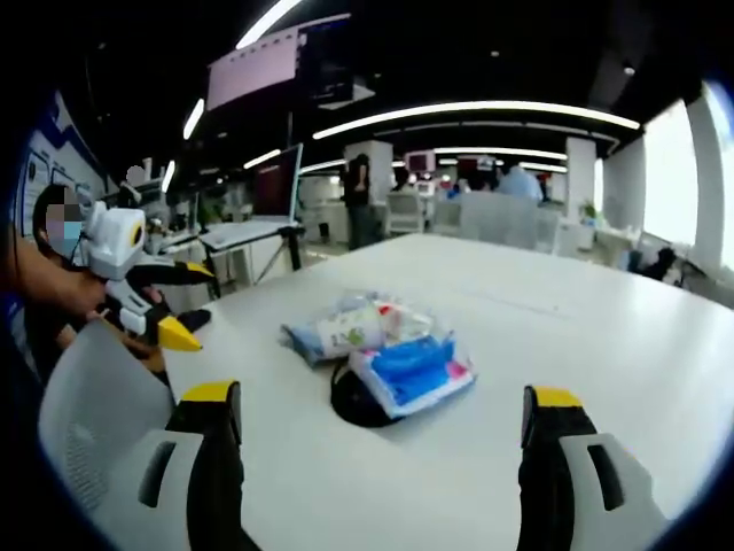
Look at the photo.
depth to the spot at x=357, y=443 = 20.4 cm
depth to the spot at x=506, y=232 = 117.5 cm
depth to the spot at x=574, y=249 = 230.8 cm
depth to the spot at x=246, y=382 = 27.8 cm
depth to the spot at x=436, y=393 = 23.5 cm
